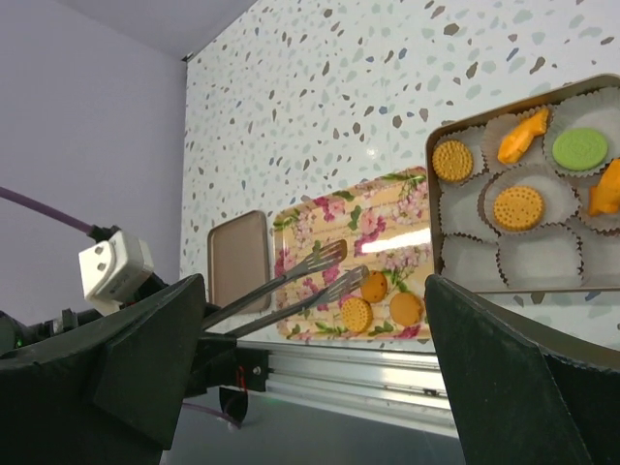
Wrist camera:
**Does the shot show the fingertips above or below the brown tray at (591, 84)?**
Below.

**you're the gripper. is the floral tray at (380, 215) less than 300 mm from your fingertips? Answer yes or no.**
No.

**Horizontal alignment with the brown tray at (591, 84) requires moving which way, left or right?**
Right.

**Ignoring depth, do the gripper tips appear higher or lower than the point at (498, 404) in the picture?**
Higher.

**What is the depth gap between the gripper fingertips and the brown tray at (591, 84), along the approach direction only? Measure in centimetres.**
24.6 cm.

